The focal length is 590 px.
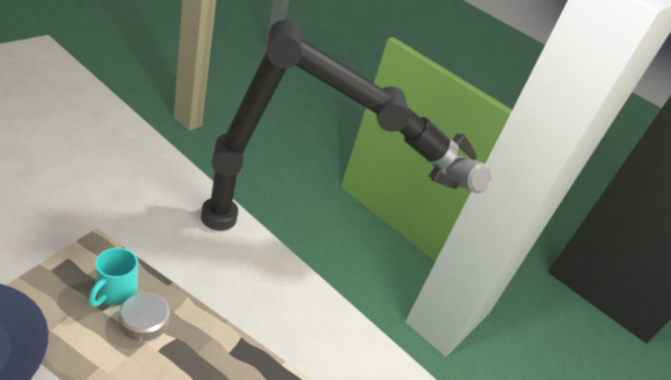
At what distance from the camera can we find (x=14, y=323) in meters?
0.99

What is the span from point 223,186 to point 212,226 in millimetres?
105

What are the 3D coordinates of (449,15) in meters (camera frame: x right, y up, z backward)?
(0.956, 1.459, -4.960)

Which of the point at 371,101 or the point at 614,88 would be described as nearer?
the point at 371,101

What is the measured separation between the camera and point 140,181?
132.9 centimetres

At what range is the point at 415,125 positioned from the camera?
1.12m

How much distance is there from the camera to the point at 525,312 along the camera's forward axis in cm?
255.5

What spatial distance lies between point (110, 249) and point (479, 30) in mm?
4355

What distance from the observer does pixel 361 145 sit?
2702mm

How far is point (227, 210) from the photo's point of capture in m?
1.26

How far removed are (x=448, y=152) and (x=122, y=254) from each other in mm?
642

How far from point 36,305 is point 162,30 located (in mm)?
2934

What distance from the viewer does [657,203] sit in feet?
7.65

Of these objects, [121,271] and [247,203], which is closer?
[121,271]

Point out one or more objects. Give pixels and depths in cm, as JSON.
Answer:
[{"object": "can", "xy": [144, 317], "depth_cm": 102.8}]

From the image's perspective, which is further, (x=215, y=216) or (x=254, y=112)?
(x=215, y=216)

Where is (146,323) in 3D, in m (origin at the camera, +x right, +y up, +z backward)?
(-0.324, -0.229, -1.019)

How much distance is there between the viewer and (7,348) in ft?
3.15
